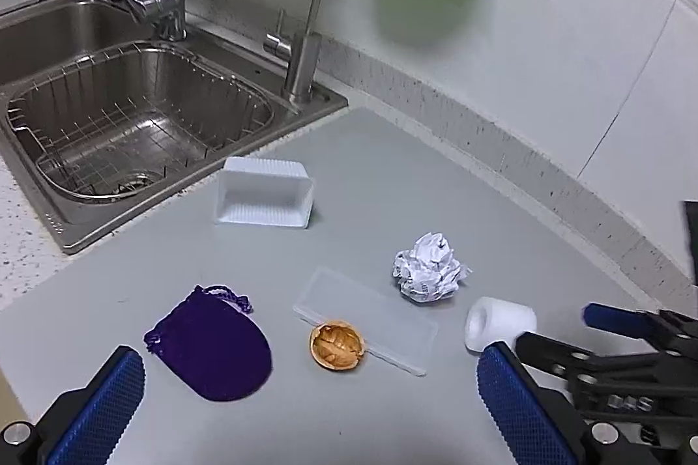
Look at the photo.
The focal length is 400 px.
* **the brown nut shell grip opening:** 1.5 inches
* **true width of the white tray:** 3.1 inches
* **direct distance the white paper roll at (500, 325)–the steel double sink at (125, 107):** 24.3 inches
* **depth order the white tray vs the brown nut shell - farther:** the white tray
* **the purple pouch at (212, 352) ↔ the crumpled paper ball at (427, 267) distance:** 6.5 inches
